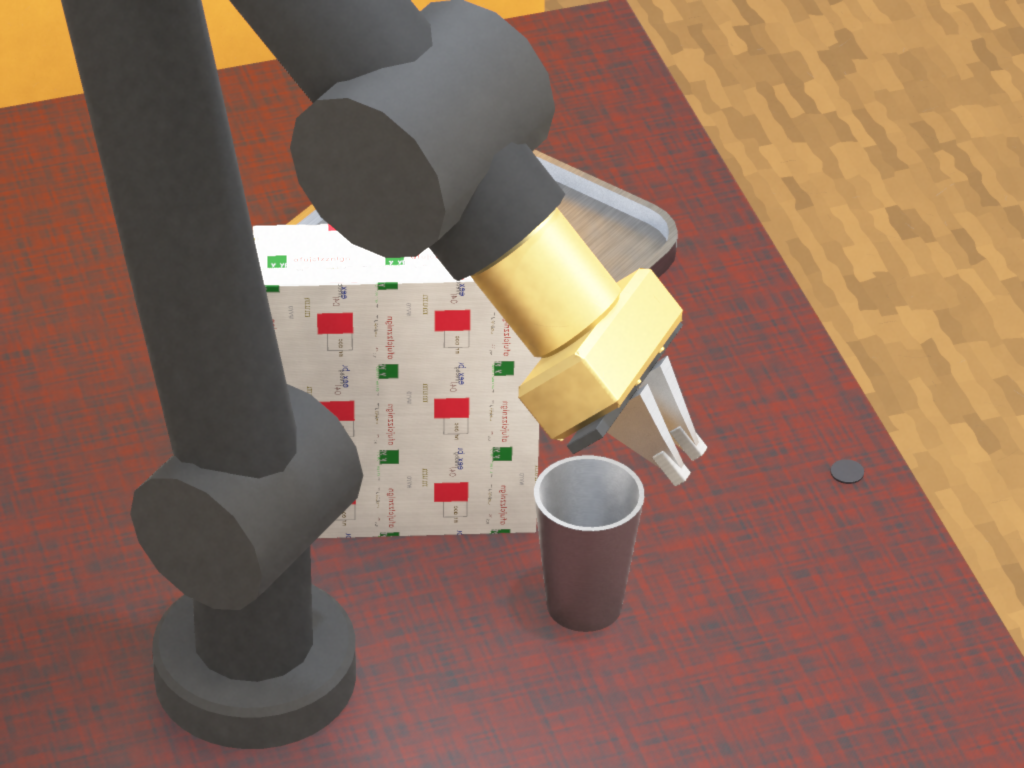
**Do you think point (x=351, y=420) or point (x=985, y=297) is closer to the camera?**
point (x=351, y=420)

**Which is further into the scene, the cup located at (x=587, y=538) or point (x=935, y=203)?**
point (x=935, y=203)

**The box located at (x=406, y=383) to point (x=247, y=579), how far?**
roughly 0.21 m

